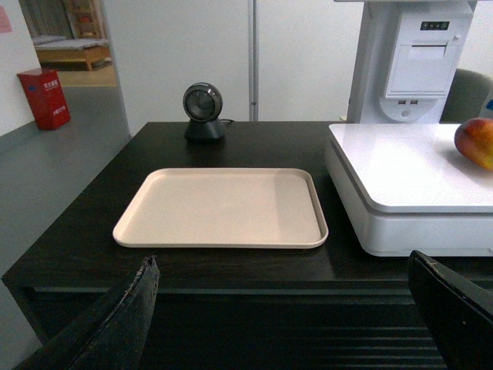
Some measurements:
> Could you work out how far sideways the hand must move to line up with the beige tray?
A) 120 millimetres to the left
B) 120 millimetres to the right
A
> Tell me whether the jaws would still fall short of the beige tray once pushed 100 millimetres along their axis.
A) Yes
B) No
A
